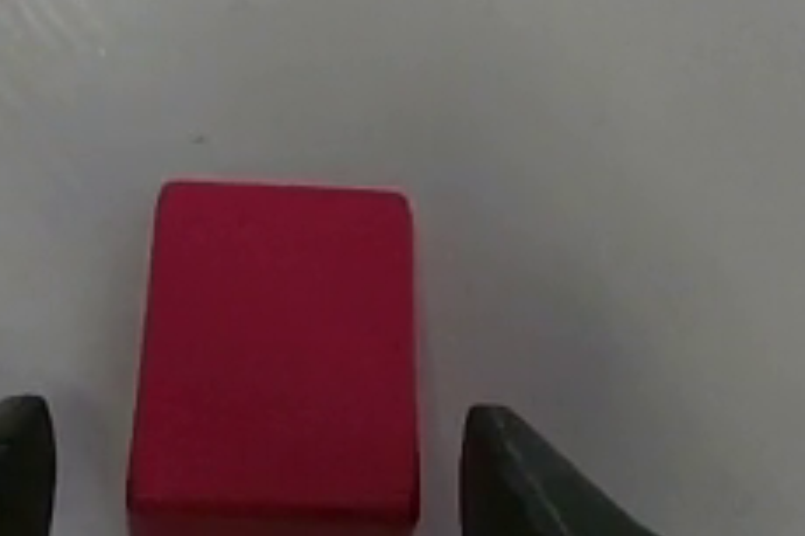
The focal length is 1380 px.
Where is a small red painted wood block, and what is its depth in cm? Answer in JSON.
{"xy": [274, 394], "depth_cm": 14.1}
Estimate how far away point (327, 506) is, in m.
0.136
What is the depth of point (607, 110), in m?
0.160
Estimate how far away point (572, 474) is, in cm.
12.0
